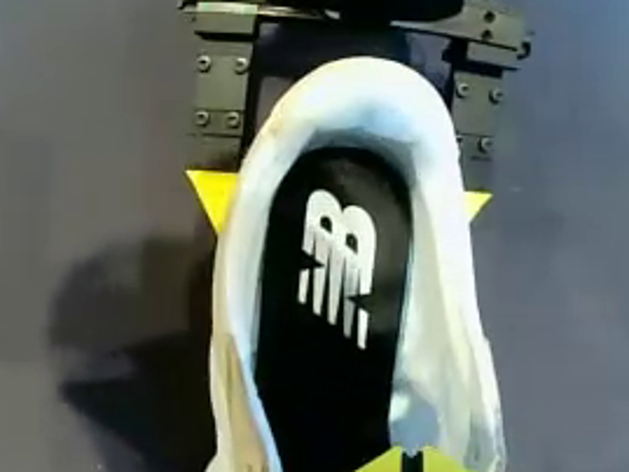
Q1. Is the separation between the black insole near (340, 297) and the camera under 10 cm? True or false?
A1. False.

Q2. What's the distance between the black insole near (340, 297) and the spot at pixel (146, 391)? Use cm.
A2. 10.7 cm.

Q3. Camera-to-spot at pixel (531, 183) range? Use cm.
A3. 24.9 cm.

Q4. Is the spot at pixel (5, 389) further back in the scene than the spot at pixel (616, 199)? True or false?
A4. False.

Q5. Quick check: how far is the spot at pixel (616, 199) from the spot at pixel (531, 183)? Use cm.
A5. 6.0 cm.

